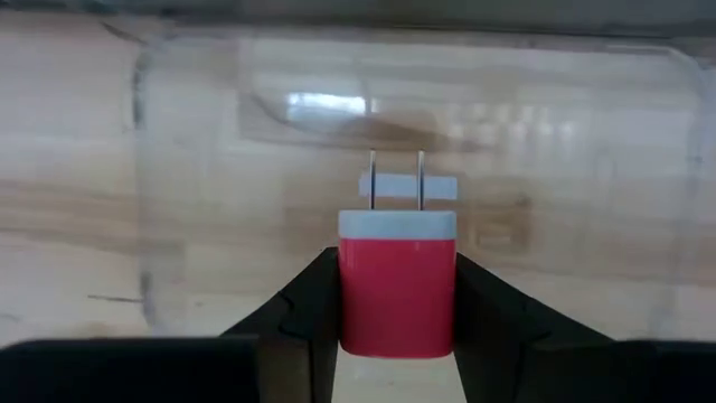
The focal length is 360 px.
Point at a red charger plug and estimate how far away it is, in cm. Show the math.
Pixel: (396, 250)
Opposite edges: (339, 254), (454, 254)
Size in the image = 454 − 339 = 115 px
True size ≈ 2.8 cm
Distance from the camera = focal length × true size / size in the image = 360 × 2.8 / 115 = 8.8 cm
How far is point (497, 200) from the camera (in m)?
0.147
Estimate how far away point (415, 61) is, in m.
0.140
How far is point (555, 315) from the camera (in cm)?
6.7
